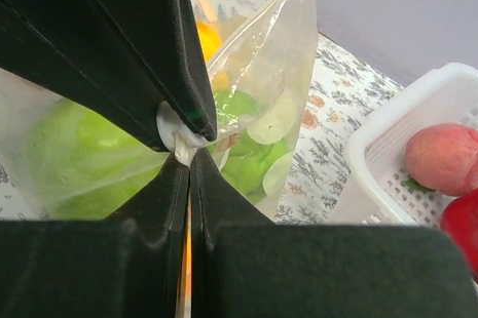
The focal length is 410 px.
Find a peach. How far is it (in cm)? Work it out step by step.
Pixel: (447, 154)
Endpoints: (436, 189), (460, 124)
Size in the image = sqrt((460 - 436)^2 + (189 - 124)^2) = 69 px
True size ≈ 6.9 cm
Depth = focal length * true size / size in the image = 410 * 6.9 / 69 = 41.0 cm
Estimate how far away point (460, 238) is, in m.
0.35
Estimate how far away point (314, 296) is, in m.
0.03
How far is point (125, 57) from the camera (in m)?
0.11
